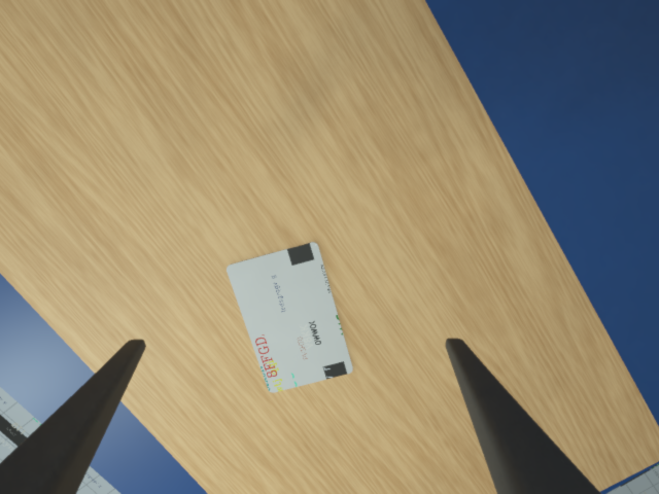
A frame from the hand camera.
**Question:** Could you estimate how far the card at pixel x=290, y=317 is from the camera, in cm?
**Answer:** It's about 24 cm away.

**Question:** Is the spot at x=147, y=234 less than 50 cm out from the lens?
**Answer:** yes

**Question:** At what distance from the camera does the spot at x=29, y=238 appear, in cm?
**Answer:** About 22 cm from the camera.

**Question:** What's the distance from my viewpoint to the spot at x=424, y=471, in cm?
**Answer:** Roughly 27 cm from the viewpoint.

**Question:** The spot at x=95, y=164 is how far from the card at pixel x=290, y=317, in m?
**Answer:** About 0.14 m.

